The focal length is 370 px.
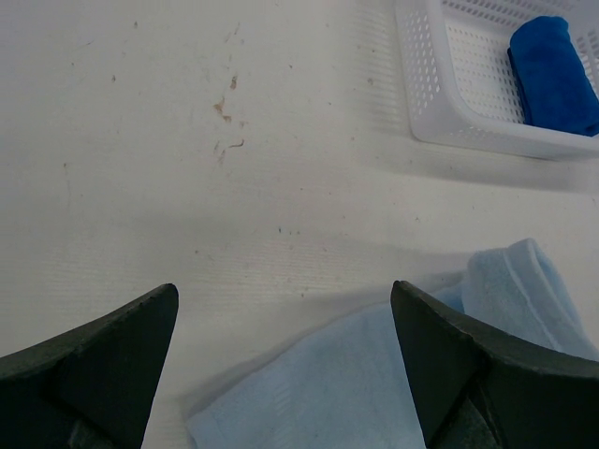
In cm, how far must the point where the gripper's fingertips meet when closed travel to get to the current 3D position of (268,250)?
18.6

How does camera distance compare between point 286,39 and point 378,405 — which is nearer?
point 378,405

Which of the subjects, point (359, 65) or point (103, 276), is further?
point (359, 65)

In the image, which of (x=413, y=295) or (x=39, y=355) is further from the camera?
(x=413, y=295)

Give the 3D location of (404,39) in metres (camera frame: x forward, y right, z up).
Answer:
(0.432, 0.119, 0.224)

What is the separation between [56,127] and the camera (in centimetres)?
29.4

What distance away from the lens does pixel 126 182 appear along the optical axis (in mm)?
303

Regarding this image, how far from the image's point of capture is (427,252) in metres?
0.39

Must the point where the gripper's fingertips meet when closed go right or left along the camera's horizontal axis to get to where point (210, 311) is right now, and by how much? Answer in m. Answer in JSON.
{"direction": "left", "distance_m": 0.071}

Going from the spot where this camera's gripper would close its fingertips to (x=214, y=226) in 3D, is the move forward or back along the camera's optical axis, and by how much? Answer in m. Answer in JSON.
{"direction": "forward", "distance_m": 0.172}

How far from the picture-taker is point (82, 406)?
3.22 inches

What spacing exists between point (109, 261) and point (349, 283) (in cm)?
21.0

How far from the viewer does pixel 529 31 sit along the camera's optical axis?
470 mm

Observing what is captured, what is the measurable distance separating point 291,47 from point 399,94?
0.454 ft

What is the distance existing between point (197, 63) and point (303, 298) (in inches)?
9.76

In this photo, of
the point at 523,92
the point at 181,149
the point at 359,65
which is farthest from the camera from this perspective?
the point at 523,92

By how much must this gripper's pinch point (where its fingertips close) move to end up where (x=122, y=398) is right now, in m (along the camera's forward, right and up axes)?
(-0.049, -0.042, -0.023)

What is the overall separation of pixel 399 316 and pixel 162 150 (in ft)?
0.86

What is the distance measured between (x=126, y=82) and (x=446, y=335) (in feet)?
1.11

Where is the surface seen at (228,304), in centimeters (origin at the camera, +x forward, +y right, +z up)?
(30.9, -6.5, -6.5)

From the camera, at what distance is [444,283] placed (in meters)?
0.39

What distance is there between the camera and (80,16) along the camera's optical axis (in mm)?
322

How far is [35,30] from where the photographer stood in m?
0.31

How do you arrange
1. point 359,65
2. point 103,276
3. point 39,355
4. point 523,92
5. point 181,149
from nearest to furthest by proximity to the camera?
point 39,355 < point 103,276 < point 181,149 < point 359,65 < point 523,92

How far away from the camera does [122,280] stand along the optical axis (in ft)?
0.93

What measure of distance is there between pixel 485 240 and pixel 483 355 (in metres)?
0.39

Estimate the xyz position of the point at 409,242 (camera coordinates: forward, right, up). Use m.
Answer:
(0.389, 0.111, -0.016)
